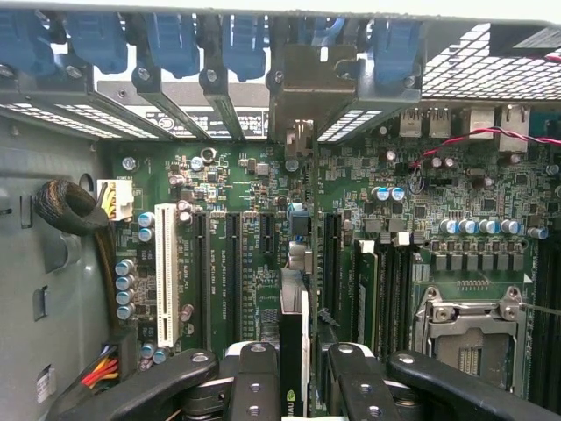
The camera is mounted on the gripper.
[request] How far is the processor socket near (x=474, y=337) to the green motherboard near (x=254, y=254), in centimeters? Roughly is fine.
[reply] Just about 16 cm.
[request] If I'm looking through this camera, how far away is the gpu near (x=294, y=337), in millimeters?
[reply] Somewhere near 128 mm.
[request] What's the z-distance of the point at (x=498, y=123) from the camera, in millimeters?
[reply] Around 192 mm.
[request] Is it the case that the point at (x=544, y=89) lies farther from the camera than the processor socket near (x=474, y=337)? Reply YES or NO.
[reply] NO.
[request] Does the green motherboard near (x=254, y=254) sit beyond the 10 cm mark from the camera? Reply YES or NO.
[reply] YES.
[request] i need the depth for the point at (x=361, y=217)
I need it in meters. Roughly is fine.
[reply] 0.22 m.
